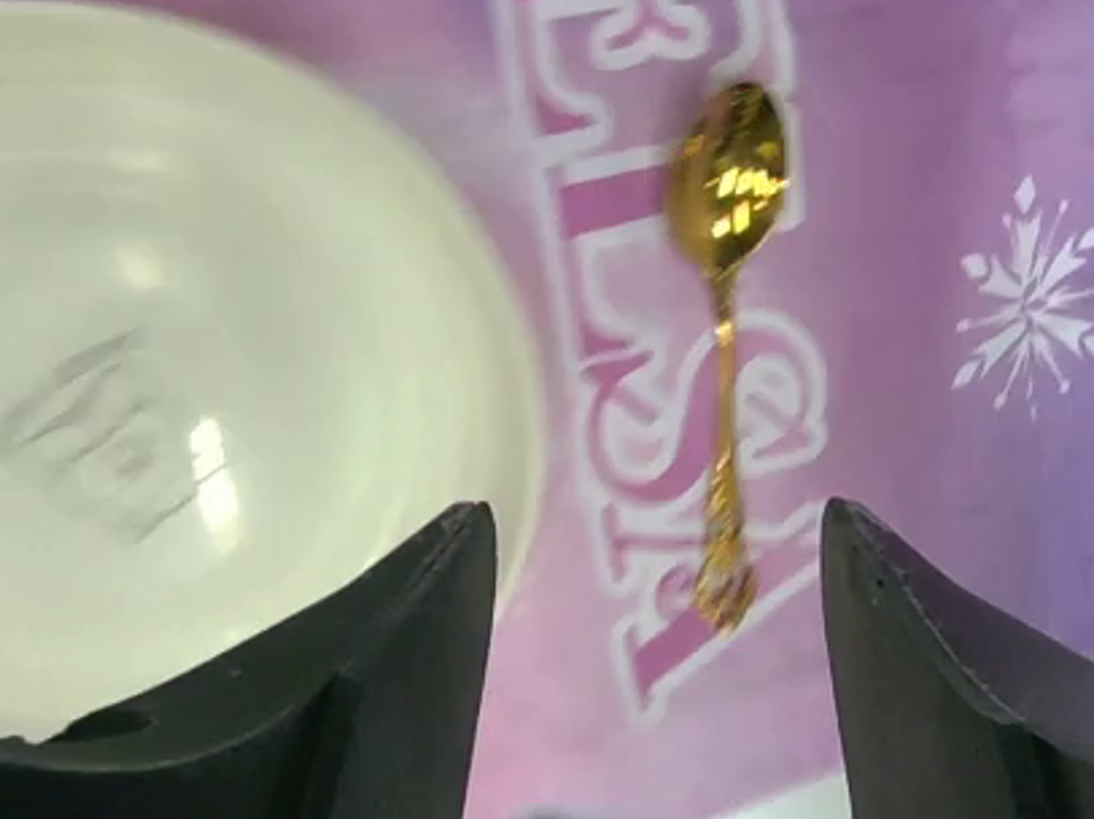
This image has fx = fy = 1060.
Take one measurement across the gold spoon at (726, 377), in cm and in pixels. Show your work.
Actual size ≈ 16.2 cm
Opposite edges: (726, 90), (726, 631)
Size in pixels = 631 - 90 = 541 px
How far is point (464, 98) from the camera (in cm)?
25.8
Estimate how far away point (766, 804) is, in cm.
35.2
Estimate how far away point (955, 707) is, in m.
0.08
